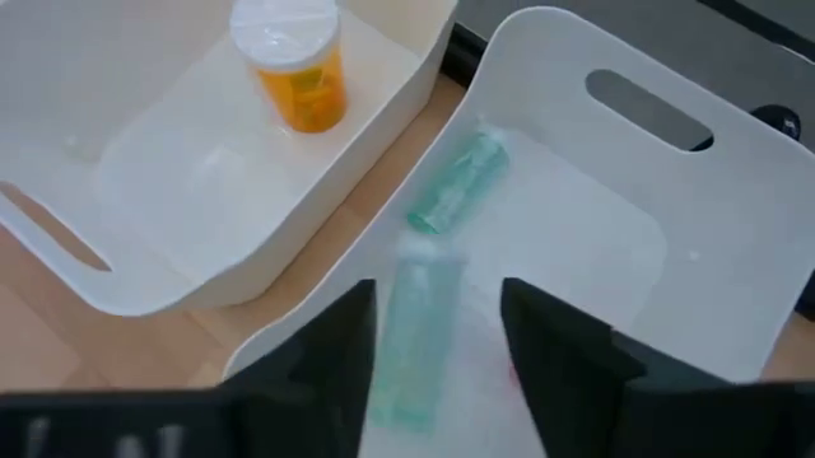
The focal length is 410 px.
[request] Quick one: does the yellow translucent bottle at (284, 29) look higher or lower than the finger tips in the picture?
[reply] In the picture, the yellow translucent bottle at (284, 29) appears higher than the finger tips.
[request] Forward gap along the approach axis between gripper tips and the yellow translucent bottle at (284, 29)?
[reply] It's 86 millimeters.
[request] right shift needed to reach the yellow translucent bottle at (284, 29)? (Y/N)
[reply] N
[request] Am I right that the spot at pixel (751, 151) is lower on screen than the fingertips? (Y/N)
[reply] N.
